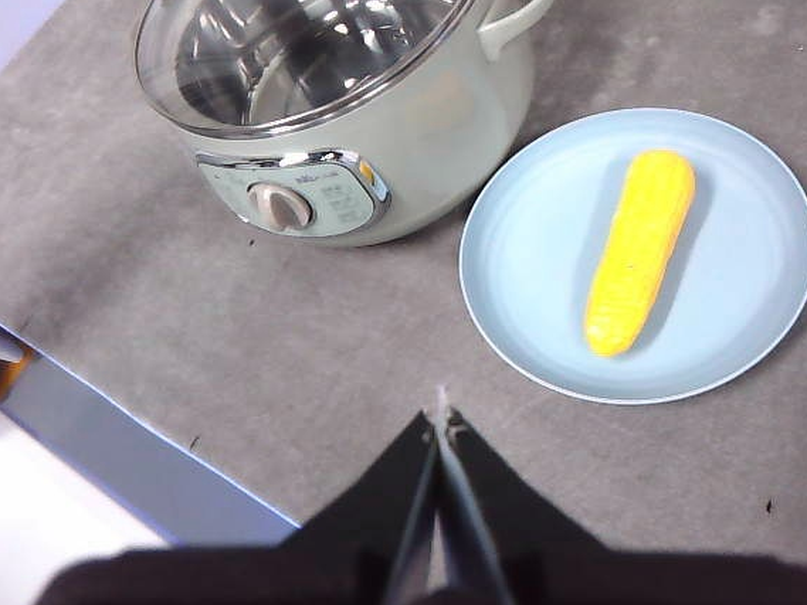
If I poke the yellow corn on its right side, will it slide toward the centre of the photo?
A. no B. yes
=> B
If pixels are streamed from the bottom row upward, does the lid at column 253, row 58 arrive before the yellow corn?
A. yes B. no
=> B
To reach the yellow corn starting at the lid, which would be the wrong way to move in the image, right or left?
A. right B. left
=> B
